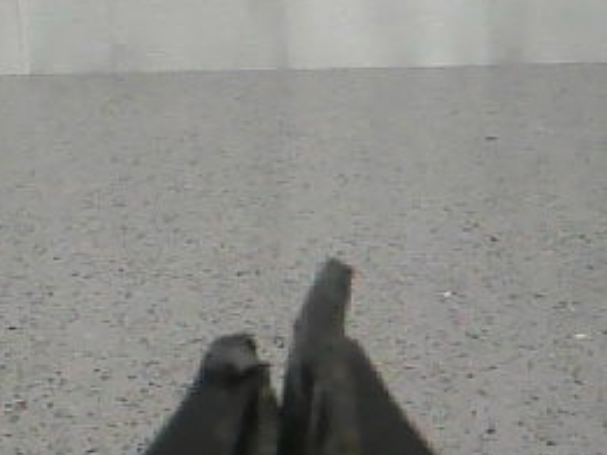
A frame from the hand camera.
Prompt: Which would the camera see as farther away: the point at (368,347) or the point at (219,5)? Answer in JSON.
Response: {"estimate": "point at (219,5)"}

Prompt: Compute the depth of the point at (477,425) in camera coordinates. [centimeters] Answer in JSON.
Response: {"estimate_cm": 33.6}

Prompt: Find the depth of the point at (491,291). [centimeters] Answer in JSON.
Response: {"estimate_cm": 42.5}

Prompt: The point at (280,38) and the point at (605,365): which is further from the camera? Answer in JSON.
Response: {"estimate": "point at (280,38)"}

Prompt: What's the z-distance of the point at (515,244) from the camera? [centimeters] Answer in JSON.
Response: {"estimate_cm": 46.9}

Prompt: How far does the point at (368,347) sit from the point at (280,38)? [centimeters] Answer in JSON.
Response: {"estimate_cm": 43.8}

